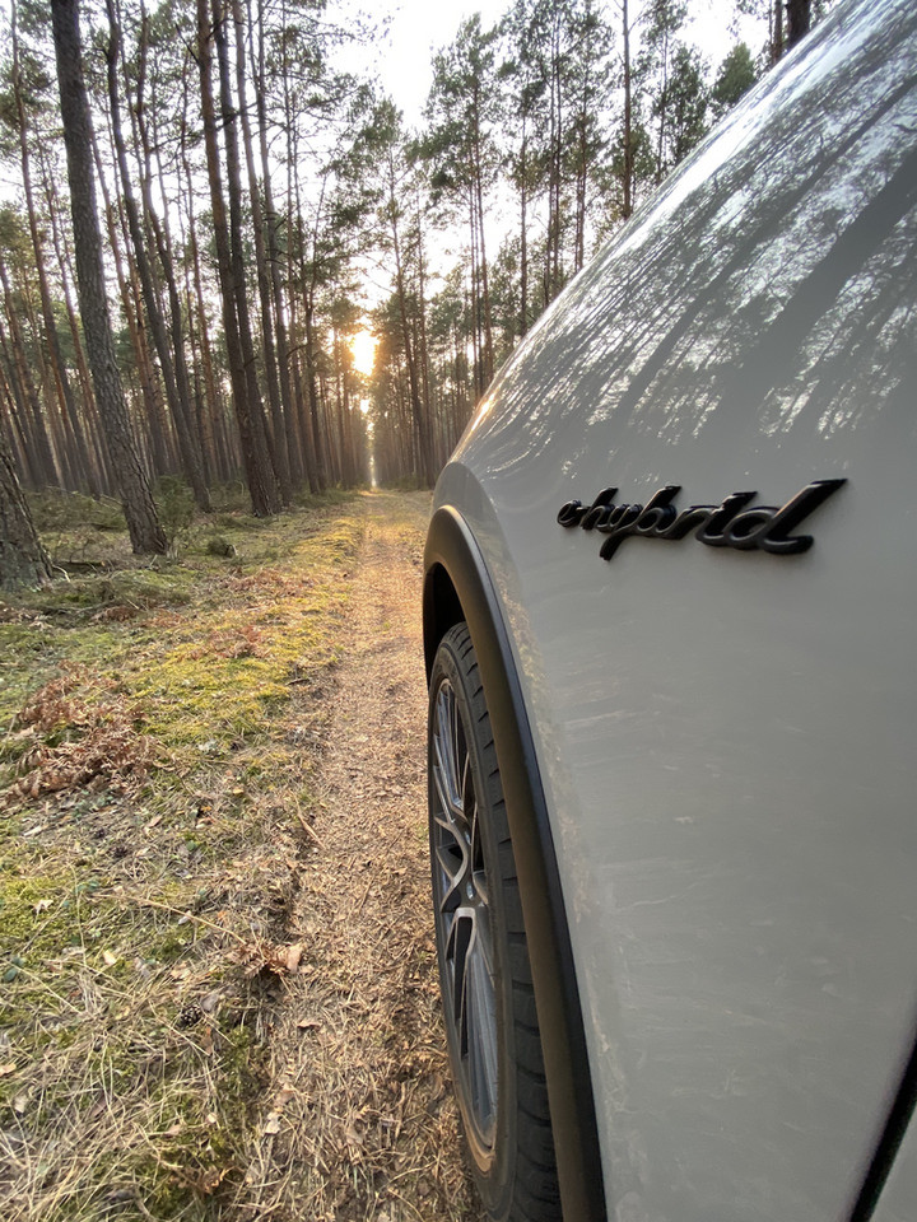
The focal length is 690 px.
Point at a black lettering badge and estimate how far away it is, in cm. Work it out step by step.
Position in the image: (702, 518)
Endpoints: (557, 518), (845, 483)
Apparent size = √((845 - 557)² + (518 - 483)²) = 290 px
Actual size ≈ 13.0 cm
Depth = focal length · actual size / apparent size = 690 · 13.0 / 290 = 30.9 cm
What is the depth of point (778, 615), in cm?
28.2
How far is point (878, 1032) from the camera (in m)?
0.24
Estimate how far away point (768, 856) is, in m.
0.27
